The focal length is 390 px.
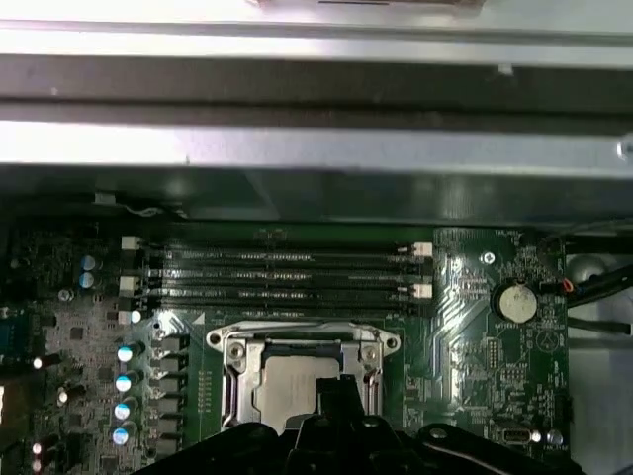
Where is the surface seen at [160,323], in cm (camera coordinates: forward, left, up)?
(20.9, 8.2, -4.4)

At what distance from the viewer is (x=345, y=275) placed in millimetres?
210

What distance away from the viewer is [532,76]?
64 millimetres

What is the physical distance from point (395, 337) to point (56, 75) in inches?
7.28

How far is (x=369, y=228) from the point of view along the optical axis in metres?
0.21

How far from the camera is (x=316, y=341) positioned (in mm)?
203

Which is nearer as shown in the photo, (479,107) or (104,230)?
(479,107)

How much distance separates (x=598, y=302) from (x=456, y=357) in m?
0.10

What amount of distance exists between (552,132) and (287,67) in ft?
0.15

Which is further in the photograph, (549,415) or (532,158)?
(549,415)

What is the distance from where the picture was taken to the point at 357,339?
205 mm

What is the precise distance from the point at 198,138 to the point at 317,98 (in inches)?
0.82

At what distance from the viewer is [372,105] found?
0.211ft

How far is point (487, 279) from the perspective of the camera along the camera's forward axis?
21.2 centimetres

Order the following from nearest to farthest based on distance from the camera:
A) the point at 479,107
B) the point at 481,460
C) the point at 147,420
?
the point at 479,107 → the point at 481,460 → the point at 147,420

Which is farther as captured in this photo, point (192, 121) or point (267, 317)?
point (267, 317)

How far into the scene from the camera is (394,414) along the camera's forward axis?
206mm

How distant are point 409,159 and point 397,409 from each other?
0.582ft

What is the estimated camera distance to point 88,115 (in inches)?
2.54

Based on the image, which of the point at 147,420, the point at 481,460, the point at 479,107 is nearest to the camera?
the point at 479,107

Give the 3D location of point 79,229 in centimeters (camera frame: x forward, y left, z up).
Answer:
(21.2, 12.8, 0.7)

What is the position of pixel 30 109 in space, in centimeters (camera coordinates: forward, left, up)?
(6.5, 4.7, 2.2)
